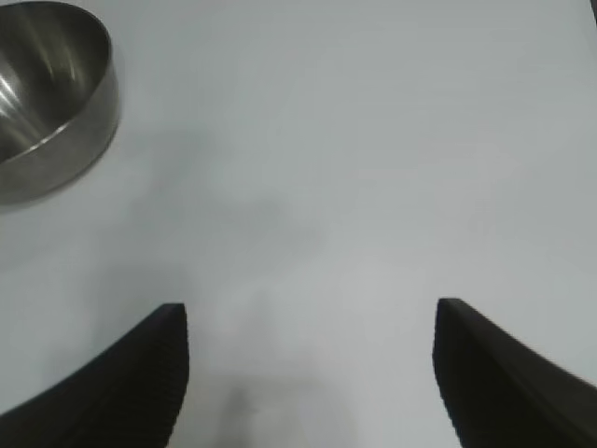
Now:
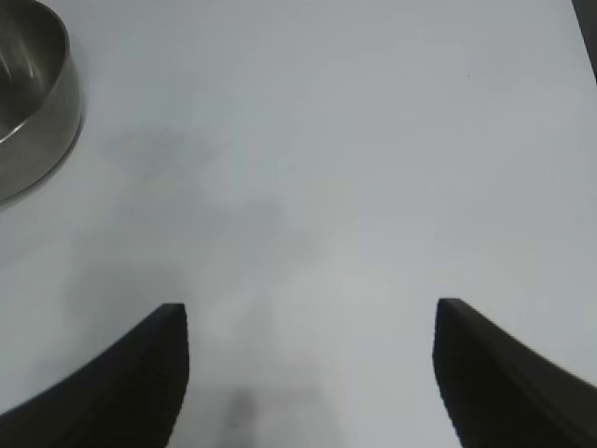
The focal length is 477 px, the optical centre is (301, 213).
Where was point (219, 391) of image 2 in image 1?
[238, 384]
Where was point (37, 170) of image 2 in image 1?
[76, 167]
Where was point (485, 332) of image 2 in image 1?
on the gripper
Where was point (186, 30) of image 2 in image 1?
[218, 39]
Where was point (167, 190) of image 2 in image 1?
[195, 192]
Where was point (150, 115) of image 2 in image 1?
[182, 119]
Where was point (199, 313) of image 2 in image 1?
[221, 309]
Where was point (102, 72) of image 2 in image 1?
[138, 77]
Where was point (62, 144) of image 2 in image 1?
[100, 143]
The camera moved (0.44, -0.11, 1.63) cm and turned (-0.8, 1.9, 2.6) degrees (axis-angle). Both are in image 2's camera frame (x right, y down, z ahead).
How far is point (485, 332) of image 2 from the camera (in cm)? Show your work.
Same point in image 1: it moves with the camera, so can't triangulate
Depth by eye ~ 9.9 cm
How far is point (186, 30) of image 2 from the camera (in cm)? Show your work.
Same point in image 1: (218, 39)
Lens distortion: small
Corrected for the turn = (218, 39) rotated by (0.8, -1.9, -2.6) degrees = (193, 35)
Parallax in x = 193 - 186 = 7 px, too small to triangulate
Depth by eye ~ 50.4 cm
